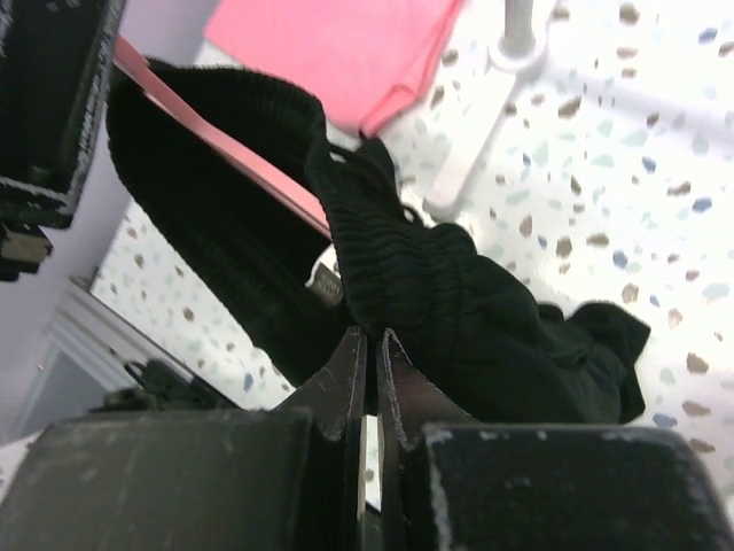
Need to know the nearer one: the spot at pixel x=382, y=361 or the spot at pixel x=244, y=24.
The spot at pixel x=382, y=361 is the nearer one.

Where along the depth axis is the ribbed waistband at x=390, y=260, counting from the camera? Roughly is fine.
Depth: 6 inches.

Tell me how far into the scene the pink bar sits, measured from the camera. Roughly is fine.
Depth: 7 inches.

